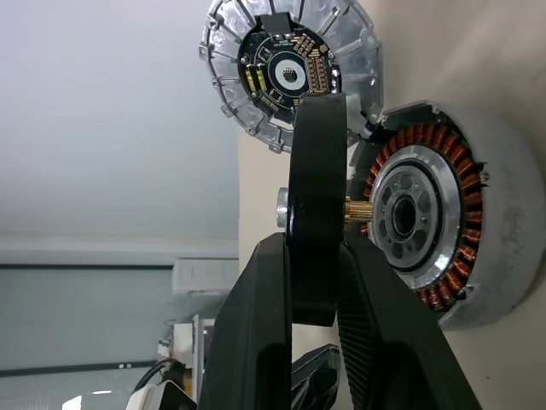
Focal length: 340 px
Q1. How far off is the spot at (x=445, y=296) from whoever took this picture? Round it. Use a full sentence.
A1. The spot at (x=445, y=296) is at a depth of 11 centimetres.

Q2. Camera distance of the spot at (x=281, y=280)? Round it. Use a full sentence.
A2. The spot at (x=281, y=280) lies at roughly 7 centimetres from the camera.

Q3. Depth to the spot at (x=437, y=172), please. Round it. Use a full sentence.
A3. From the viewpoint of this photo, the spot at (x=437, y=172) is 12 centimetres away.

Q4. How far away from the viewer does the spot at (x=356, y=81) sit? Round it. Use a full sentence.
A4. The range from the camera to the spot at (x=356, y=81) is 14 centimetres.

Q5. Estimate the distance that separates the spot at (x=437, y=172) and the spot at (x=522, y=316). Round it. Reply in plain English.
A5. Straight-line distance, the spot at (x=437, y=172) to the spot at (x=522, y=316): 5 centimetres.

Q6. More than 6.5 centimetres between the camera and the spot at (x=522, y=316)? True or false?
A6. true

